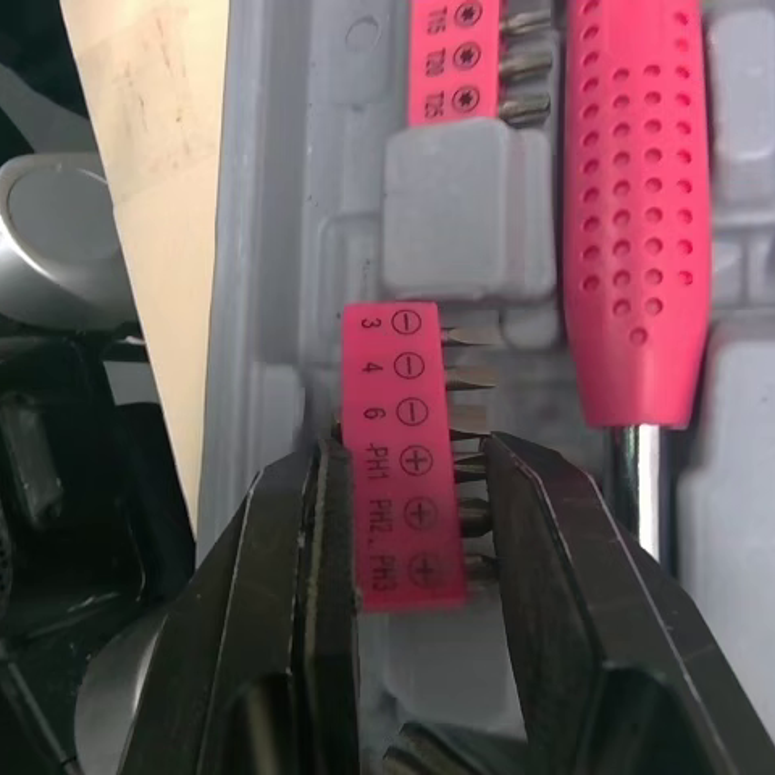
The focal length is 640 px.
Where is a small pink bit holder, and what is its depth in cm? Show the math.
Position in the image: (396, 406)
Edge pixels: (384, 303), (414, 608)
Size in the image = sqrt((414 - 384)^2 + (608 - 303)^2) = 306 px
Actual size: about 4.8 cm
Depth = focal length * actual size / size in the image = 640 * 4.8 / 306 = 10.0 cm
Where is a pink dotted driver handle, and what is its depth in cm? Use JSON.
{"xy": [636, 210], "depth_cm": 9.8}
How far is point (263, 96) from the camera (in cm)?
12.7
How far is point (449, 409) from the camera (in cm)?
10.1
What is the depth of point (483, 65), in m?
0.11
